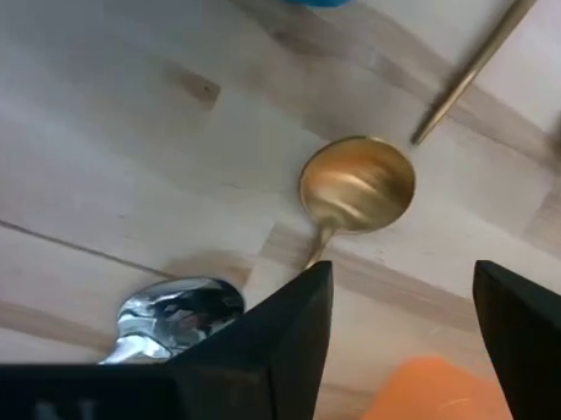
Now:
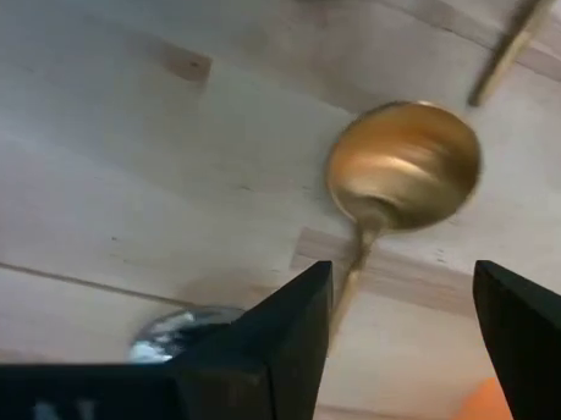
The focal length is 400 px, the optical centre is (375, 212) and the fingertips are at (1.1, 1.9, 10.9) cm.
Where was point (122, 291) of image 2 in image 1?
[118, 260]
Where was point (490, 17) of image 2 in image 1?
[431, 81]
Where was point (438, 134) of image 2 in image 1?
[386, 163]
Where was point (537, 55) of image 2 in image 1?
[461, 111]
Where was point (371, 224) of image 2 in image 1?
[329, 225]
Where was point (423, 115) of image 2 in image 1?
[376, 148]
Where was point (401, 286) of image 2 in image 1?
[348, 277]
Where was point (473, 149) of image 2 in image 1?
[411, 177]
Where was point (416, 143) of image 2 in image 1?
[369, 167]
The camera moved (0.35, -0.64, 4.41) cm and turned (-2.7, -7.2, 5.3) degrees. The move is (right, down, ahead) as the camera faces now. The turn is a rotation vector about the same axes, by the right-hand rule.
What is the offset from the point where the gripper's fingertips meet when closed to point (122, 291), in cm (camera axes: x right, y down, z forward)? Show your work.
Match in image 1: (118, 260)
Lens distortion: small
With the camera's turn undone = (118, 260) rotated by (2.7, 7.2, -5.3) degrees = (189, 258)
Disparity in x = 189 - 122 = 67 px
Pixels from centre = 189 - 375 = -186 px
Depth = (focal length × move right - pixels from centre × move ahead) / disparity = (400 × 0.35 - (-186) × 4.41) / 67 = (140 - (-820.26)) / 67 = 960.26 / 67 = 14.3 cm
Right of the camera = (x - centre x) × depth / focal length = (122 - 375) × 14.3 / 400 = -9.0 cm
Down from the camera = (y - centre y) × depth / focal length = (291 - 212) × 14.3 / 400 = 2.8 cm
Offset = (right, down, depth) - fingertips = (-9.0, 2.8, 14.3) - (1.1, 1.9, 10.9) = (-10.1, 0.9, 3.4) cm
Between the fingers? no
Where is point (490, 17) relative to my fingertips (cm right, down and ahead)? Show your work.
Match in image 1: (431, 81)
Lens distortion: small
With the camera's turn undone = (431, 81) rotated by (2.7, 7.2, -5.3) degrees = (471, 49)
Disparity in y = 49 - 17 = 32 px
Pixels from centre = 49 - 212 = -163 px
Depth = (focal length × move down - pixels from centre × move ahead) / disparity = (400 × (-0.64) - (-163) × 4.41) / 32 = (-256 - (-718.83)) / 32 = 462.83 / 32 = 14.5 cm
Right of the camera = (x - centre x) × depth / focal length = (490 - 375) × 14.5 / 400 = 4.2 cm
Down from the camera = (y - centre y) × depth / focal length = (17 - 212) × 14.5 / 400 = -7.1 cm
Offset = (right, down, depth) - fingertips = (4.2, -7.1, 14.5) - (1.1, 1.9, 10.9) = (3.1, -9.0, 3.6) cm
Between the fingers? no
